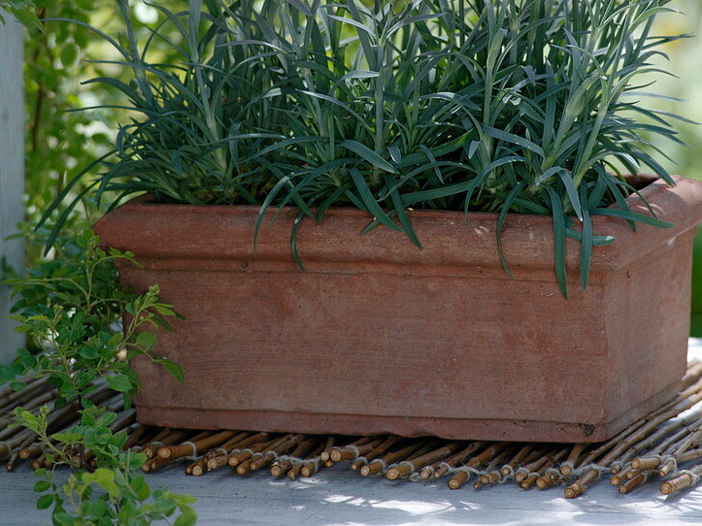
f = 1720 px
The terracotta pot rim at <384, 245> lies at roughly 1.17 meters from the camera.
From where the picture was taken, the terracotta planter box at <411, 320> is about 1.18 meters away.
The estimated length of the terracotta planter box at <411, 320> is 0.39 meters.
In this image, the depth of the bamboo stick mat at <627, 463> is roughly 1.16 meters.
